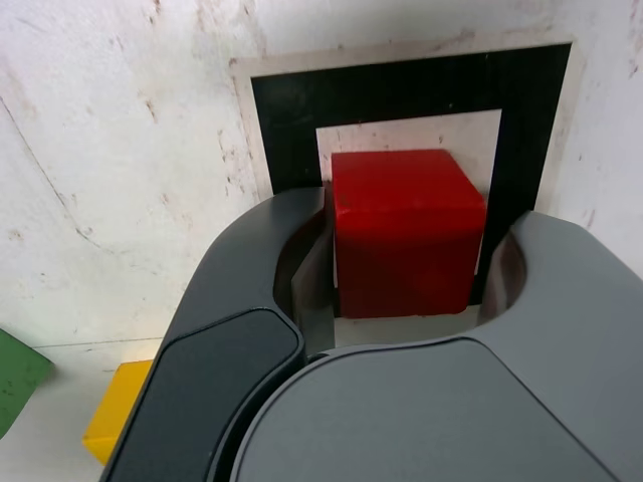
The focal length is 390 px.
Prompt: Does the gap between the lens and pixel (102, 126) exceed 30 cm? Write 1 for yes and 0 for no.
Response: 0

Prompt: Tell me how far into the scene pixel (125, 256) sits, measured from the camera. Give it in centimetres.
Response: 15.8 cm

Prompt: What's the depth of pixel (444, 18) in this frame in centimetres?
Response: 11.1 cm

